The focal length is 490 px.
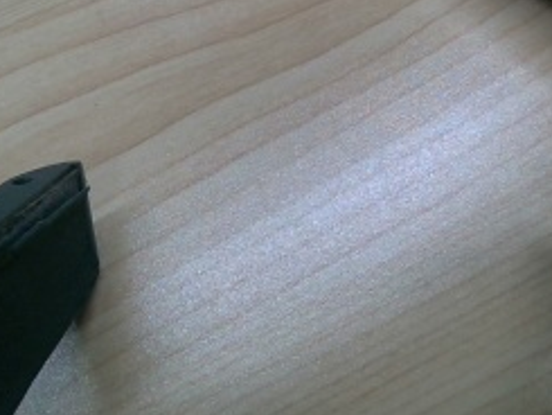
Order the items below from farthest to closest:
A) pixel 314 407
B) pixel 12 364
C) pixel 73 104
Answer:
pixel 73 104, pixel 314 407, pixel 12 364

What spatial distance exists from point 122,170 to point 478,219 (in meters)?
0.076

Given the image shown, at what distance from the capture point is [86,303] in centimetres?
9.6

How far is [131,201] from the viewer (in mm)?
103

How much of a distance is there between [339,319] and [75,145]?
0.067m

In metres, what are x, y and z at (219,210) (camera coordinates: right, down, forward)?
(-0.012, 0.001, 0.102)

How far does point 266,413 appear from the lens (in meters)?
0.089

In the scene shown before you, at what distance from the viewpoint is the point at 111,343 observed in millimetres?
93

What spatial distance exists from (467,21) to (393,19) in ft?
0.062

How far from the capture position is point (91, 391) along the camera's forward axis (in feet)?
0.297

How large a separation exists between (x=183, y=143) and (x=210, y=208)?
0.017 m

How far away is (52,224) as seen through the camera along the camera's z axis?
73 millimetres

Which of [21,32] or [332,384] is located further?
[21,32]

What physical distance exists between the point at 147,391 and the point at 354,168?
0.060 metres

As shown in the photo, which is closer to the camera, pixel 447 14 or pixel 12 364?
pixel 12 364

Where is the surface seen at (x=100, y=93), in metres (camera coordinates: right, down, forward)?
(-0.040, -0.026, 0.113)

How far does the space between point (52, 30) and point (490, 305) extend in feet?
0.386

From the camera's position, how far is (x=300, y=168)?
0.346 ft

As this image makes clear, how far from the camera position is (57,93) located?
113 mm

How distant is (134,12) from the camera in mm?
121

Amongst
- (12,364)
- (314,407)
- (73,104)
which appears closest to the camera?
(12,364)

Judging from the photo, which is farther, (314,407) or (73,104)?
(73,104)

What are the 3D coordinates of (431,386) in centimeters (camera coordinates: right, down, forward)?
(2.9, 3.3, 8.9)
